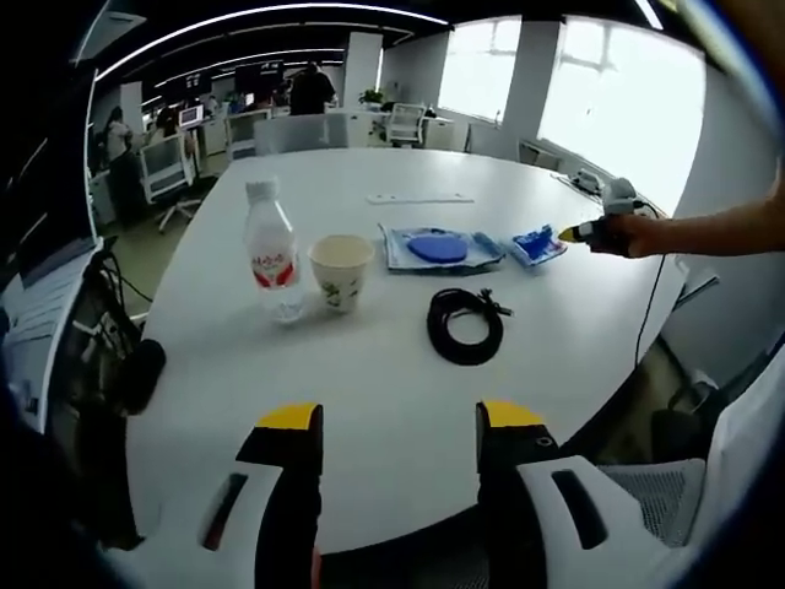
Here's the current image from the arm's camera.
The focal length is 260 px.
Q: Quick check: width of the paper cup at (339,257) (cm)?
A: 6.1 cm
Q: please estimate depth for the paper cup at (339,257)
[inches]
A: 12.3 in
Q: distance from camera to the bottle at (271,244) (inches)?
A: 8.8 in
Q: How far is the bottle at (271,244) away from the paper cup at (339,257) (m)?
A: 0.102 m
